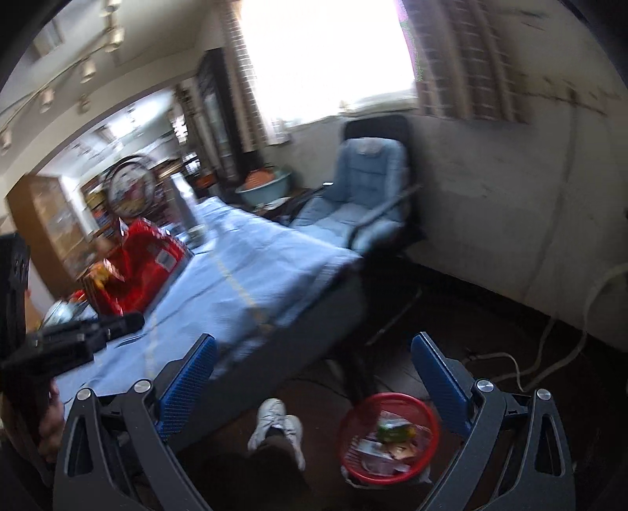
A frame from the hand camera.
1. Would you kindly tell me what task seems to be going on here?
It isn't certain, but it may be tidying up or putting rubbish into the basket.
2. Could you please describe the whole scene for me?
This is a cluttered, dimly lit room with a bright curtained window, a blue padded armchair and a long surface covered with a light blue cloth. A shiny red package and other items sit on the cloth, and a red basket holding rubbish stands on the dark floor. Gripper jaws with blue pads show at the bottom, and another dark device is at the left edge.
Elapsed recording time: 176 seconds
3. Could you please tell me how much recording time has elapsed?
176 seconds
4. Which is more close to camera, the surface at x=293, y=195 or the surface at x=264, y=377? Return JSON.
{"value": "surface at x=264, y=377"}
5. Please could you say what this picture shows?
It shows a wide-angle view past two blue-padded gripper jaws into a cluttered room with a cloth-covered surface, an armchair by a window and a red basket on the floor.
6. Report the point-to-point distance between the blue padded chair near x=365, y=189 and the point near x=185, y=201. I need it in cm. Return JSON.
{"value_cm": 75.7}
